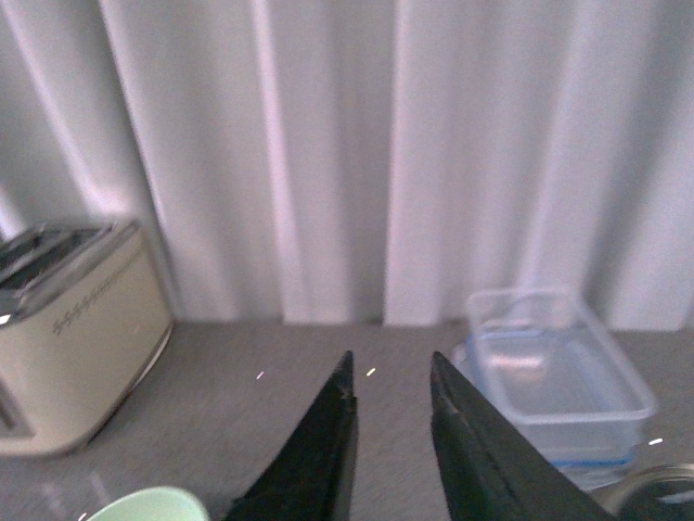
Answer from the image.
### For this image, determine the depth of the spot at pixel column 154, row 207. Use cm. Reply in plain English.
The spot at pixel column 154, row 207 sits 57.1 centimeters from the camera.

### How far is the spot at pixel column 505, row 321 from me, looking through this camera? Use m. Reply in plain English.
The spot at pixel column 505, row 321 sits 0.584 meters from the camera.

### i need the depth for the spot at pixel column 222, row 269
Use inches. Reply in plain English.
From where the picture was taken, the spot at pixel column 222, row 269 is about 23.8 inches away.

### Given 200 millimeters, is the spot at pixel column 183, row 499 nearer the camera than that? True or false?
False.

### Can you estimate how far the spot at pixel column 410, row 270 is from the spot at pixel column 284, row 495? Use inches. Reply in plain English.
A string stretched from the spot at pixel column 284, row 495 to the spot at pixel column 410, row 270 would measure 20.4 inches.

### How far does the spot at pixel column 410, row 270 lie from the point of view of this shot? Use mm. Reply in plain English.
The spot at pixel column 410, row 270 sits 568 millimeters from the camera.

